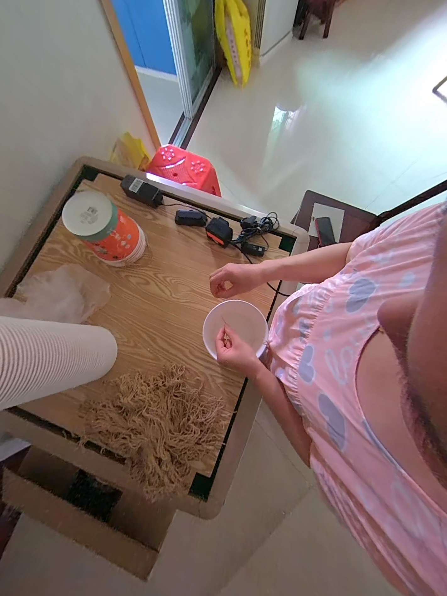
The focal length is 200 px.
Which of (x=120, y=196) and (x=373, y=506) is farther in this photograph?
(x=120, y=196)

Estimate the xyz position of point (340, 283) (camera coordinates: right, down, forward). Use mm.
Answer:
(190, -24, 331)

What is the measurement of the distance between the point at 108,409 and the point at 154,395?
0.130m

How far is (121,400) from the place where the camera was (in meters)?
0.565

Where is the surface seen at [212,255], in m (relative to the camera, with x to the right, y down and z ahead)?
(-0.036, -0.142, 0.687)

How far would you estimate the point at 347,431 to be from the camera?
235mm

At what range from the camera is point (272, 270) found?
16.75 inches

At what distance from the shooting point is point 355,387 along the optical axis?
0.242m

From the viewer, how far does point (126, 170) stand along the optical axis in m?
0.754

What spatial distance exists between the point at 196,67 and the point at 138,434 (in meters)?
2.160

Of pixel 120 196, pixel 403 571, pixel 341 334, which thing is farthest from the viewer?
pixel 120 196

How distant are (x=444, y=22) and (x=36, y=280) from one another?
2865 millimetres

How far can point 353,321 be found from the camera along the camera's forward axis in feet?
0.912

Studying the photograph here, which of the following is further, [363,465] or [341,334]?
[341,334]

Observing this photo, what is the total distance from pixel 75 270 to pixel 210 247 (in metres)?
0.417

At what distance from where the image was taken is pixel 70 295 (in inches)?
23.90

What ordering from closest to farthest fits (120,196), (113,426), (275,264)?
(275,264) → (113,426) → (120,196)

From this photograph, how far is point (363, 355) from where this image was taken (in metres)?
0.247

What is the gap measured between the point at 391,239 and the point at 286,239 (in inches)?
17.50

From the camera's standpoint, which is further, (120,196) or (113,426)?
(120,196)

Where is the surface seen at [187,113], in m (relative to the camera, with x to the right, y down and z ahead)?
(-0.284, -1.469, 1.624)

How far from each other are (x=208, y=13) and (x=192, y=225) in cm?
189.4

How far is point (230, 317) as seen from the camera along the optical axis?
627 mm
